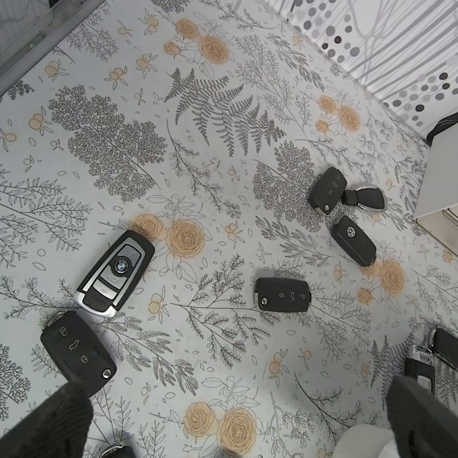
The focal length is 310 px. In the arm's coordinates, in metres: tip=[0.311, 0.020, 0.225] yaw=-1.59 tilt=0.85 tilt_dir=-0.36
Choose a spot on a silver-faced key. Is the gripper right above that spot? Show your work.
Silver-faced key: at (115, 274)
Spot straight below the gripper: (149, 347)
Offset right in the picture ≈ -0.036 m
Offset up in the picture ≈ 0.059 m
Picture right, in the arm's axes = (cos(yaw), sin(yaw)) = (cos(-1.59), sin(-1.59)) = (-0.019, -1.000)
Picture up, in the arm's axes = (-sin(yaw), cos(yaw)) = (1.000, -0.019)
Move = offset right × picture right + offset up × picture up = -0.036 × (-0.019, -1.000) + 0.059 × (1.000, -0.019) = (0.060, 0.035) m
Target = tip + move = (0.311, 0.020) + (0.060, 0.035) = (0.371, 0.055) m
Distance to move = √(0.060² + 0.035²) = 0.069 m
Lined up (within 0.02 m)? 0.069 ≥ 0.02, so no
